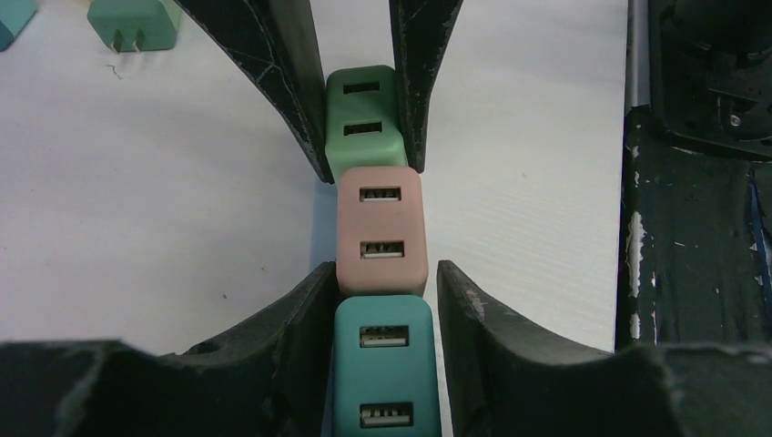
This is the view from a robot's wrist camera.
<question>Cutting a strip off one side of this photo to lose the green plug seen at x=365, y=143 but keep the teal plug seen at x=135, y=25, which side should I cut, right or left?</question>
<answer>right</answer>
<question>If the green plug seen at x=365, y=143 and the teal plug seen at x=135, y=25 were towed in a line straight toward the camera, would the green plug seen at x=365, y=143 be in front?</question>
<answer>yes</answer>
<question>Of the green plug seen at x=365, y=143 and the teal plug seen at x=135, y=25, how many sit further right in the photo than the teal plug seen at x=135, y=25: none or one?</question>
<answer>one</answer>
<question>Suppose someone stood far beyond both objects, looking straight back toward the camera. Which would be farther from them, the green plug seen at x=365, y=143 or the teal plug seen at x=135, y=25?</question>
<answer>the green plug</answer>
